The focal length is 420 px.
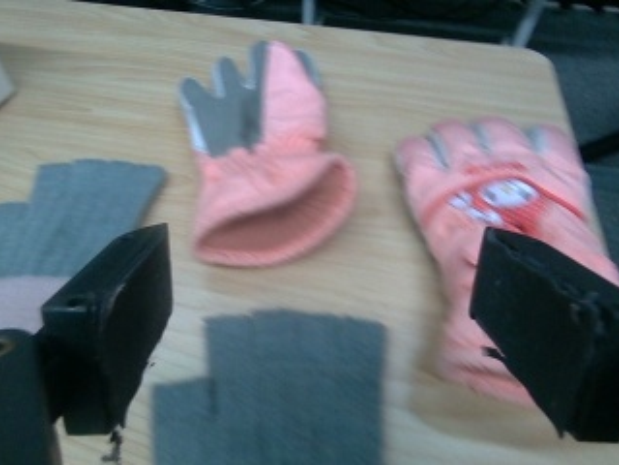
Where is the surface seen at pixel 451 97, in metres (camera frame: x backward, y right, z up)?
(-0.371, 0.122, 0.116)

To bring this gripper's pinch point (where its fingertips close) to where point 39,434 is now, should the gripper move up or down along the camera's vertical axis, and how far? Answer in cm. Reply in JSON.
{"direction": "down", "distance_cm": 1.6}

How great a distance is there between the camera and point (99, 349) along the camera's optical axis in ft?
0.205

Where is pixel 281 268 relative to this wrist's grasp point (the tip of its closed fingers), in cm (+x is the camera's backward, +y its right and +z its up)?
(-14.0, -1.8, -1.5)

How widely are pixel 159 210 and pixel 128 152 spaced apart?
0.230 ft

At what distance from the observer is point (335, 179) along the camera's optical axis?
0.808 ft

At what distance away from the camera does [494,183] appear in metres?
0.244

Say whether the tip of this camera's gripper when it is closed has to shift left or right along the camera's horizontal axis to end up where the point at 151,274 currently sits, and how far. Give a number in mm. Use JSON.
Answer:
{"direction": "left", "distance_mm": 32}

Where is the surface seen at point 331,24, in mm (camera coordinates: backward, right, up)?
(-1698, 88, 839)

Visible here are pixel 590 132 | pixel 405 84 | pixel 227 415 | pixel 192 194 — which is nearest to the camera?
pixel 227 415

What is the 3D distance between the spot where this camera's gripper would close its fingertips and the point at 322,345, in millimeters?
113

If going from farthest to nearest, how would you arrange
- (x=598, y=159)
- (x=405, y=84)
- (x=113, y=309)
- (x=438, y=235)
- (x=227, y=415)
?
1. (x=598, y=159)
2. (x=405, y=84)
3. (x=438, y=235)
4. (x=227, y=415)
5. (x=113, y=309)

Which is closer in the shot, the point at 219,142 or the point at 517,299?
the point at 517,299

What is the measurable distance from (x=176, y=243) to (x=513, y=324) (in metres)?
0.217

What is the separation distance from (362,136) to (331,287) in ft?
0.463

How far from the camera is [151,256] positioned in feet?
0.266

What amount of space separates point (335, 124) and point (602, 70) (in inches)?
65.21

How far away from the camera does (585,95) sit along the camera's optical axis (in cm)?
145.1

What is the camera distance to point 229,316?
223 mm

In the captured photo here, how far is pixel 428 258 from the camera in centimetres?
26.2

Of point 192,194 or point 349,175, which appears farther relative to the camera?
point 192,194

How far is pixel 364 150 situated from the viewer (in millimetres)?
323

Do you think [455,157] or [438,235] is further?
[455,157]

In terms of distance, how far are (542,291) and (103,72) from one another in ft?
1.370

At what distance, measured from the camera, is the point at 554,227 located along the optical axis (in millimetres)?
225

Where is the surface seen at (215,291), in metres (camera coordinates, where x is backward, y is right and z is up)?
(-0.241, -0.055, -0.034)
